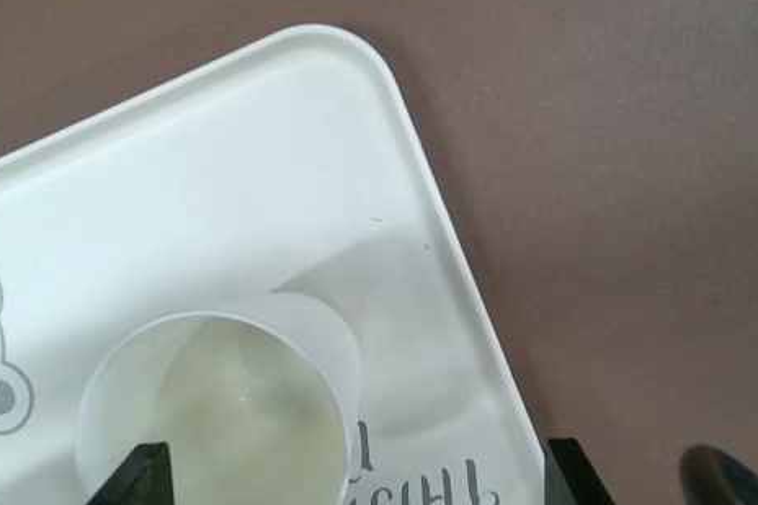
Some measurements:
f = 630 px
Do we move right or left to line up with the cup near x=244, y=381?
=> Left
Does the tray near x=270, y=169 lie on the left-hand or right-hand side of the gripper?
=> Left
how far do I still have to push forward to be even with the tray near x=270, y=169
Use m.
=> About 0.091 m
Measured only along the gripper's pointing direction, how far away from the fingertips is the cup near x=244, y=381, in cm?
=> About 8.9 cm
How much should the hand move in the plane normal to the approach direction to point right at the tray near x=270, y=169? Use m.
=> Left: 0.038 m, then up: 0.069 m
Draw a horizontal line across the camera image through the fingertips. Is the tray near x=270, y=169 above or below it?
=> Above
